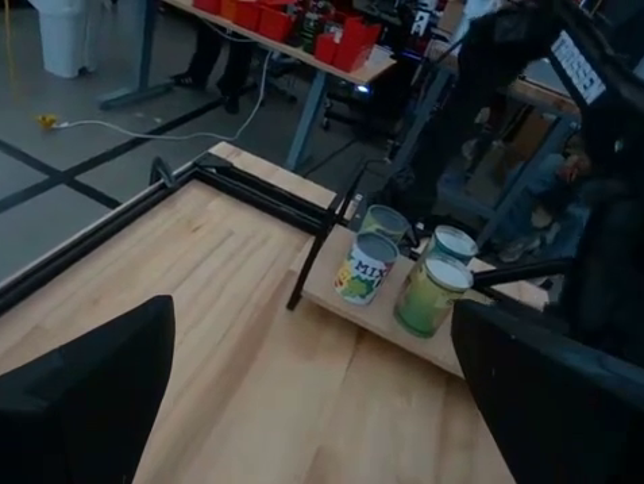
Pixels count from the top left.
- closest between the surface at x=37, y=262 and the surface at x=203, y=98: surface at x=37, y=262
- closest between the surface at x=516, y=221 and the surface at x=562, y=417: surface at x=562, y=417
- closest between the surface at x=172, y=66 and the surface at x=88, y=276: surface at x=88, y=276
